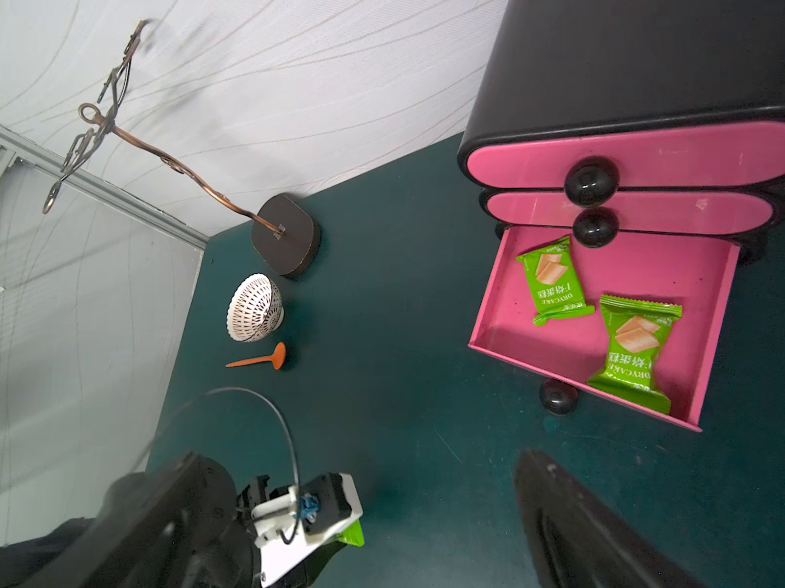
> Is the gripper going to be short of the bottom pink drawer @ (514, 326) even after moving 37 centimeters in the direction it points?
no
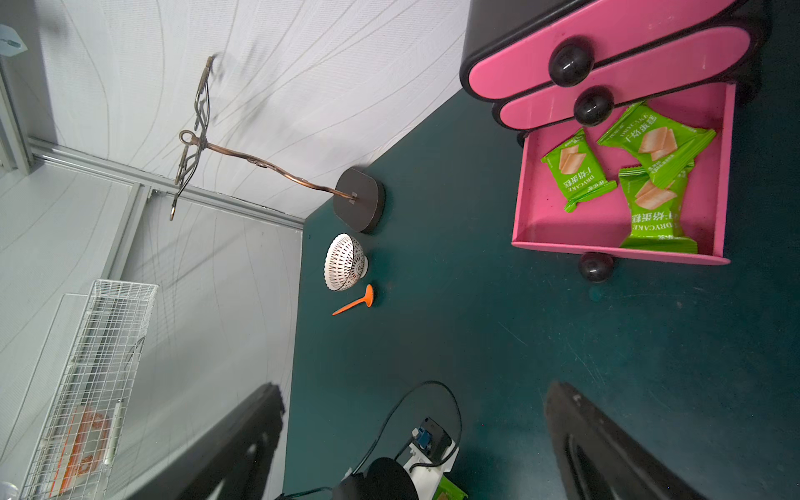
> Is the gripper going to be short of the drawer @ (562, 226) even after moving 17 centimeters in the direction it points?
yes
